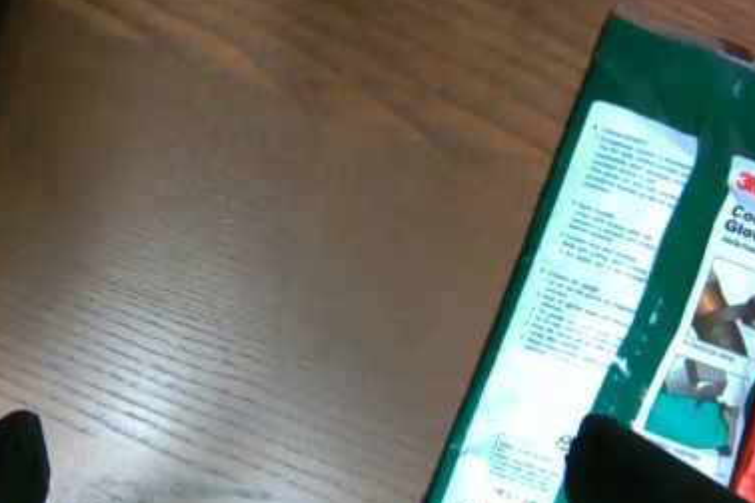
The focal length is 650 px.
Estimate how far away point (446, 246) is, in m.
0.301
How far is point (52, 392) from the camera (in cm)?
30.1
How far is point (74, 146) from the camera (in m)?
0.290
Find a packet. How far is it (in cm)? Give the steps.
Location: (700, 180)
Opposite edges: (508, 287), (753, 379)
Apparent size = √((753 - 508)² + (379 - 287)²) = 262 px
Real size ≈ 12.0 cm
Depth = focal length × real size / apparent size = 650 × 12.0 / 262 = 29.8 cm
